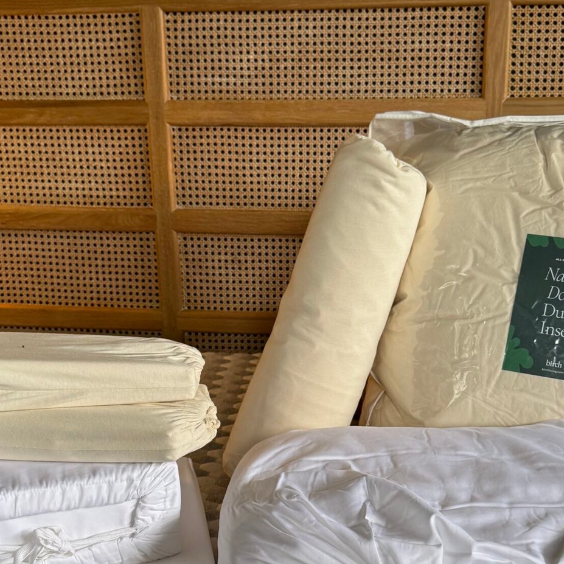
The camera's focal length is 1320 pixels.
Question: Based on this photo, what's the distance between the point at <491, 283> and the rolled cream bolster pillow @ <334, 300> (metres)?
Answer: 0.22 meters.

Question: Quick one: the point at <522, 541> or the rolled cream bolster pillow @ <334, 300>, which is farther out from the camera?
Answer: The rolled cream bolster pillow @ <334, 300>.

Question: What's the camera's distance to the point at <446, 61> (metres)?
Answer: 2.42 meters.

Question: What's the distance to the point at <491, 283> from the camera position (metres)?
Answer: 1.83 meters.

Question: depth from camera for the point at <562, 343>
In metres, please.
Answer: 1.78 meters.

